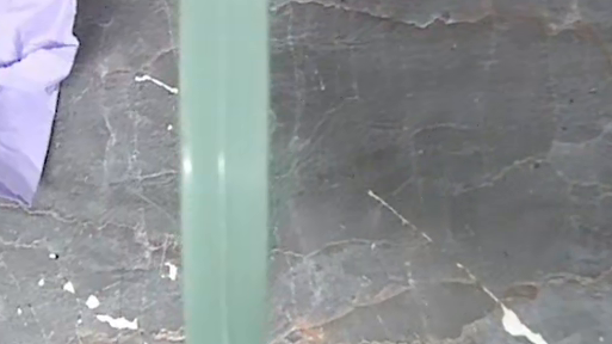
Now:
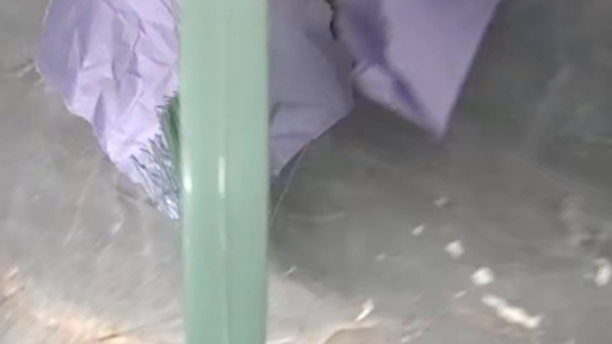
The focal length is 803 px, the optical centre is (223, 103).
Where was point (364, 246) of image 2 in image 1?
[4, 308]
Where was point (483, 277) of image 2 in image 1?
[92, 302]
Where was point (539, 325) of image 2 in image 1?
[138, 325]
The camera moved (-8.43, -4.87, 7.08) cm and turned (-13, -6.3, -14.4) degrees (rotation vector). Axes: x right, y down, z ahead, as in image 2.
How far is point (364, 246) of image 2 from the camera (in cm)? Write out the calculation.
Match in image 1: (4, 308)
Lens distortion: small, but non-square pixels can throw off triangulation
Depth by eye: about 20.6 cm
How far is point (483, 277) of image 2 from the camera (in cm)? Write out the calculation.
Match in image 1: (92, 302)
Lens distortion: small, but non-square pixels can throw off triangulation
Depth by eye: about 19.9 cm
